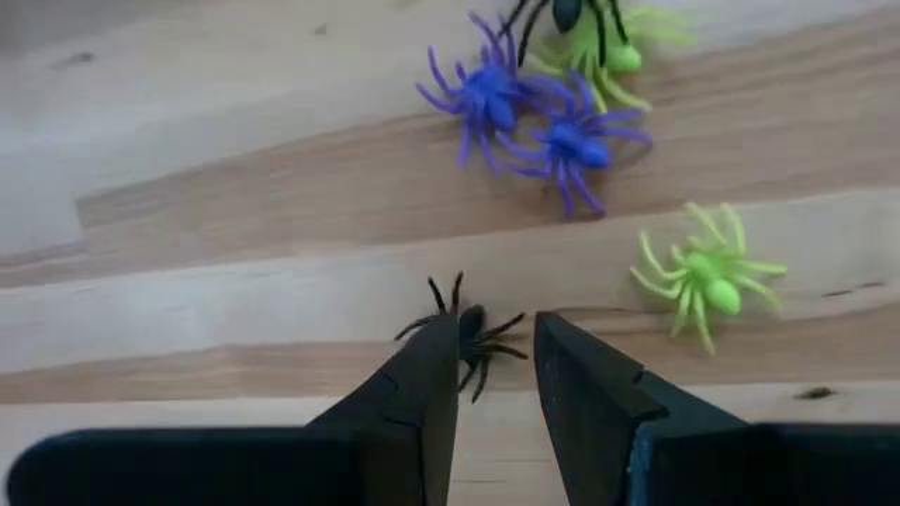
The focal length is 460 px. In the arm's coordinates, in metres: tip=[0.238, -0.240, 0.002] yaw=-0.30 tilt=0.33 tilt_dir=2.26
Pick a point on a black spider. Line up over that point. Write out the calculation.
Black spider: at (480, 346)
Where the gripper would land: (509, 318)
Error right in the picture ≈ -0.007 m
Error up in the picture ≈ -0.008 m
Picture right, in the arm's axes = (cos(yaw), sin(yaw)) = (cos(-0.30), sin(-0.30)) = (0.955, -0.296)
Picture up, in the arm's axes = (-sin(yaw), cos(yaw)) = (0.296, 0.955)
Move = error right × picture right + error up × picture up = -0.007 × (0.955, -0.296) + (-0.008) × (0.296, 0.955) = (-0.009, -0.006) m
Target = tip + move = (0.238, -0.240) + (-0.009, -0.006) = (0.229, -0.246) m
Distance to move = √((-0.009)² + (-0.006)²) = 0.011 m
Lined up before the move (within 0.02 m)? 0.011 < 0.02, so yes
